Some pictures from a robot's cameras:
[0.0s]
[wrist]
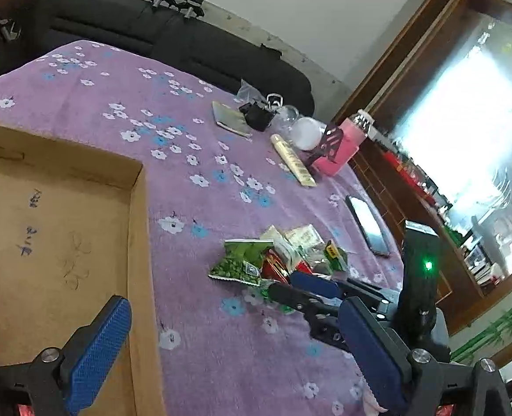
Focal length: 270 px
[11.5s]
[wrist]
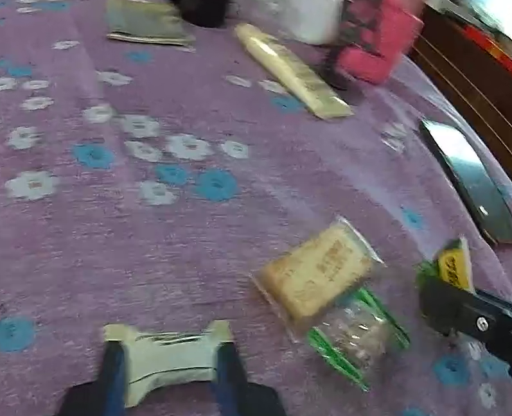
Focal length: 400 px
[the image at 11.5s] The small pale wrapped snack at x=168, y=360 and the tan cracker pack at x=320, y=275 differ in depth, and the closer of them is the small pale wrapped snack.
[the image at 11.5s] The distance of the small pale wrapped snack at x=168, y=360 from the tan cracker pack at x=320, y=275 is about 9.6 cm.
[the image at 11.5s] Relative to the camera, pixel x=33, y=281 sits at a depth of 15.3 cm.
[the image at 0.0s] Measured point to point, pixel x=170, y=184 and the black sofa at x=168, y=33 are 126.0 cm apart.
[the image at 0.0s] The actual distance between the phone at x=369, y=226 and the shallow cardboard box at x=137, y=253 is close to 49.6 cm.
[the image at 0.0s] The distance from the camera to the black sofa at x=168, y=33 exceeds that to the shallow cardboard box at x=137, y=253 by 94.7 cm.
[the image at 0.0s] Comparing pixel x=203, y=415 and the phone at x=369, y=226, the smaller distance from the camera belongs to pixel x=203, y=415.
